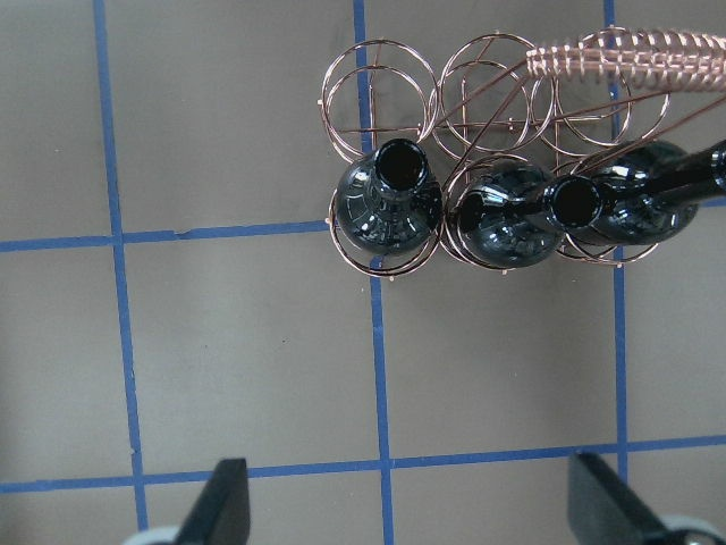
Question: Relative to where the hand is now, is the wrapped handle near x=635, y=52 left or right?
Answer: Right

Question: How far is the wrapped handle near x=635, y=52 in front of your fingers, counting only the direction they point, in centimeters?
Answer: About 3.1 cm

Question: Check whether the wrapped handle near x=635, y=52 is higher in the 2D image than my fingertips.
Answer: Yes

